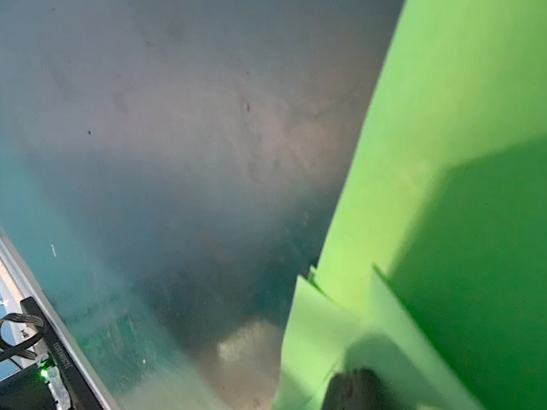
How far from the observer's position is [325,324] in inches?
3.91

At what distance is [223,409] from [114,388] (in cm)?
15.8

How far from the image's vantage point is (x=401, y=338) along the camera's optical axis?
0.082m

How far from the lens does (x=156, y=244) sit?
0.170 meters

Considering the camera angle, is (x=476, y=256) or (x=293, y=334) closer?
(x=476, y=256)

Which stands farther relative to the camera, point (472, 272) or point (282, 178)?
point (282, 178)

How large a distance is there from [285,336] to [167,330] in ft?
0.300

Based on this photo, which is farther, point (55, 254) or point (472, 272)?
point (55, 254)

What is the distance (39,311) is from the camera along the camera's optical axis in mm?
439

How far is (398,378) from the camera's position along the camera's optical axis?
0.086 metres

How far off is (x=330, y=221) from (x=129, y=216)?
0.380 feet

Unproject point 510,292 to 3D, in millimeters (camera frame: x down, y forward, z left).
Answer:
(13, 62, -37)

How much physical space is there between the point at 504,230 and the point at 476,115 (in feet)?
0.056

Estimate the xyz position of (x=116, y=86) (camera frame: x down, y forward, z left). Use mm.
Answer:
(-40, 154, 53)

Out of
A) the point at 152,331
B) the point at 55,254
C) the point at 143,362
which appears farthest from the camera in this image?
the point at 55,254

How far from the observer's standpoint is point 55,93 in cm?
20.7

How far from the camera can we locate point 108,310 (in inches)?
9.93

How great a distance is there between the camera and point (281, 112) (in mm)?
92

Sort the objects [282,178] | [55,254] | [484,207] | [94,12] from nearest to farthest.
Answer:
[484,207] → [282,178] → [94,12] → [55,254]

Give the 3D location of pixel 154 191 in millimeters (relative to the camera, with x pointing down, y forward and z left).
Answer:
(-5, 156, 40)

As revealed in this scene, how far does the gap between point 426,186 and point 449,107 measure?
0.53 inches

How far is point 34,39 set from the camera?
20.7cm

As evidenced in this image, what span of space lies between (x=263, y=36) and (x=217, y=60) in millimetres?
19
